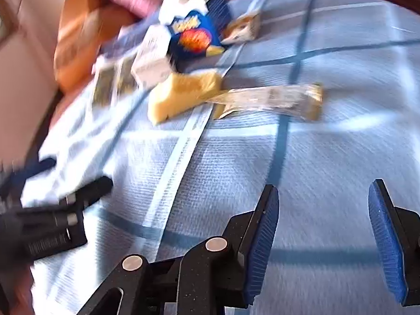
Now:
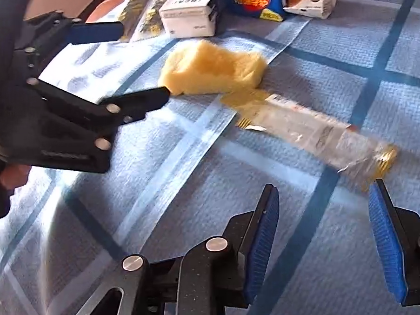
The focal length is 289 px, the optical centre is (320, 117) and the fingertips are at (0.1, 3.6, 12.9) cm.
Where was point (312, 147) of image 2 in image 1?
[266, 103]
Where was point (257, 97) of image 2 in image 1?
[222, 96]
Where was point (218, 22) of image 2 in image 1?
[177, 66]
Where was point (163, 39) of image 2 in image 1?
[139, 93]
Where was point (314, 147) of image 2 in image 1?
[267, 102]
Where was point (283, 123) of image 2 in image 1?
[243, 96]
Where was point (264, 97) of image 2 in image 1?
[227, 92]
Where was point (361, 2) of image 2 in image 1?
[277, 19]
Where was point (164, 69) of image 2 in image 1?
[150, 104]
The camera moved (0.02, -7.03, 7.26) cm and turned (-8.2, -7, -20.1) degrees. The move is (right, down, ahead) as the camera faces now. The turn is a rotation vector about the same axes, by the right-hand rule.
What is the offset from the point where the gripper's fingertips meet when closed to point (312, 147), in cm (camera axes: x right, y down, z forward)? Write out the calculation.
In image 1: (266, 103)
Lens distortion: small
With the camera's turn undone = (266, 103) rotated by (8.2, 7, 20.1) degrees = (316, 50)
Disparity in y = 50 − 147 = -97 px
Pixels from centre = 50 − 117 = -67 px
Depth = (focal length × move down − pixels from centre × move ahead) / disparity = (289 × (-7.03) − (-67) × 7.26) / (-97) = (-2031.67 − (-486.42)) / (-97) = -1545.25 / (-97) = 15.9 cm
Right of the camera = (x − centre x) × depth / focal length = (312 − 320) × 15.9 / 289 = -0.4 cm
Down from the camera = (y − centre y) × depth / focal length = (147 − 117) × 15.9 / 289 = 1.7 cm
Offset = (right, down, depth) − fingertips = (-0.4, 1.7, 15.9) − (0.1, 3.6, 12.9) = (-0.5, -1.9, 3.0) cm
Between the fingers? no
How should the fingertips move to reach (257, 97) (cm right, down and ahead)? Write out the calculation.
In image 1: (222, 96)
Lens distortion: small
With the camera's turn undone = (222, 96) rotated by (8.2, 7, 20.1) degrees = (277, 29)
Disparity in y = 29 − 97 = -68 px
Pixels from centre = 29 − 117 = -88 px
Depth = (focal length × move down − pixels from centre × move ahead) / disparity = (289 × (-7.03) − (-88) × 7.26) / (-68) = (-2031.67 − (-638.88)) / (-68) = -1392.79 / (-68) = 20.5 cm
Right of the camera = (x − centre x) × depth / focal length = (257 − 320) × 20.5 / 289 = -4.5 cm
Down from the camera = (y − centre y) × depth / focal length = (97 − 117) × 20.5 / 289 = -1.4 cm
Offset = (right, down, depth) − fingertips = (-4.5, -1.4, 20.5) − (0.1, 3.6, 12.9) = (-4.6, -5.0, 7.6) cm
Between the fingers? no
